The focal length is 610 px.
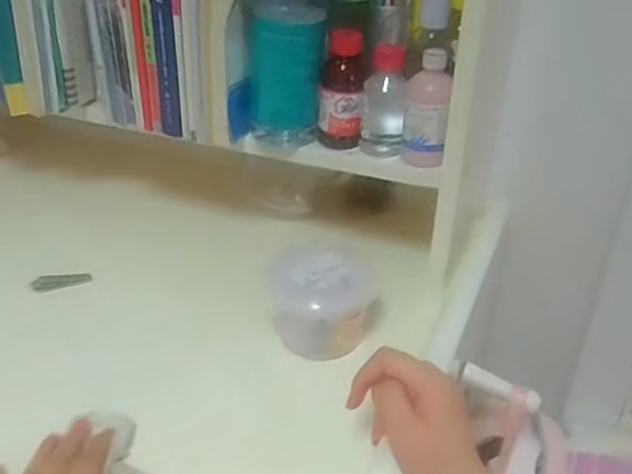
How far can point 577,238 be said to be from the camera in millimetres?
703

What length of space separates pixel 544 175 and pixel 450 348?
0.305m

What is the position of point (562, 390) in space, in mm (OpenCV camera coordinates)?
(308, 192, 765)

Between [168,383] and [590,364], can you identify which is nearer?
[168,383]

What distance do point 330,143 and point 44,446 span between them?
357 millimetres

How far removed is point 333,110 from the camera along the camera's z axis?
57.4 cm

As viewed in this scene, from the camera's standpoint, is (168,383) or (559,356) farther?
(559,356)

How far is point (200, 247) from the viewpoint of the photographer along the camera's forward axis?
0.691 m

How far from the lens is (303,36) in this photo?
1.778 ft

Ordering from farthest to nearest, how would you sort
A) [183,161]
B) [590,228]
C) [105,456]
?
[183,161]
[590,228]
[105,456]

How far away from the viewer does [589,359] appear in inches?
29.05

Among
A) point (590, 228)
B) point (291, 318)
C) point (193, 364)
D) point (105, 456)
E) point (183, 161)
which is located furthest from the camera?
point (183, 161)

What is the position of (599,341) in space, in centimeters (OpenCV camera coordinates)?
(33.6, 12.4, 72.3)

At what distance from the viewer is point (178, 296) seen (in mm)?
642

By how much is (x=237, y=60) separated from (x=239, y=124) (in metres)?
0.062

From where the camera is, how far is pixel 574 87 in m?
0.639

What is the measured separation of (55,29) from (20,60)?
0.190 ft

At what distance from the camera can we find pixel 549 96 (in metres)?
0.662

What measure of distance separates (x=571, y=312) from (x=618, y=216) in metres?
0.137

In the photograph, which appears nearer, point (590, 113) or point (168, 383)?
point (168, 383)

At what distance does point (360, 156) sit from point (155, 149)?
0.407 metres

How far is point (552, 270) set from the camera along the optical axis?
28.97 inches

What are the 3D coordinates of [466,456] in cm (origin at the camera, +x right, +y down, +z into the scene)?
(9.2, 13.3, 37.1)
